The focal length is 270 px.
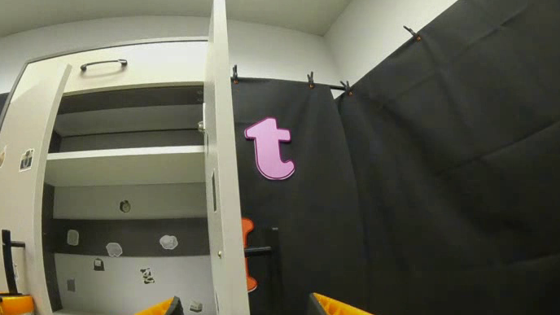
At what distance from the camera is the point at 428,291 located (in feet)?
2.005

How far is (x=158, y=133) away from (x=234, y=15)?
1.642 meters

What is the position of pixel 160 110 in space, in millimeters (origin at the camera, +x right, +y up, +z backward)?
(-295, 141, -596)

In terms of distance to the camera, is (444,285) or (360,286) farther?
(360,286)

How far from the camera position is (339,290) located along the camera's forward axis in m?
0.813

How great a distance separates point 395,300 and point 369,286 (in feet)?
0.483

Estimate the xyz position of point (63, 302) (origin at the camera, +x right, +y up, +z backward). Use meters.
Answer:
(-0.603, -0.463, -0.431)

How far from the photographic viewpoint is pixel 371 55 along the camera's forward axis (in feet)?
4.742

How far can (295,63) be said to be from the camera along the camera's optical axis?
180.0 centimetres

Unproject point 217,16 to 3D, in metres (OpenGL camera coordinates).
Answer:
(-0.070, 0.206, -0.280)

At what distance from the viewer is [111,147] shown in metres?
0.633

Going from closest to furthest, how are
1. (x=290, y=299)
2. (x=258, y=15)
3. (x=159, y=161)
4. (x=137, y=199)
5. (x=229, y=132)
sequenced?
(x=229, y=132) → (x=159, y=161) → (x=137, y=199) → (x=290, y=299) → (x=258, y=15)

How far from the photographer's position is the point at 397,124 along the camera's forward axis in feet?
2.861

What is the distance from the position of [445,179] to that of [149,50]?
0.893 metres

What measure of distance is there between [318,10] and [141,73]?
1804 millimetres

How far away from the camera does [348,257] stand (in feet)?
2.877

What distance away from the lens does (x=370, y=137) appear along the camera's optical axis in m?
0.999

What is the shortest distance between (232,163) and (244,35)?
6.265 feet

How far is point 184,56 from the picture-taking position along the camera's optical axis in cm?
53.4

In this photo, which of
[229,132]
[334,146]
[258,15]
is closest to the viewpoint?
[229,132]

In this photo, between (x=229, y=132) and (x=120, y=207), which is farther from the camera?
(x=120, y=207)

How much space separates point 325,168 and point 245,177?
1.048 ft
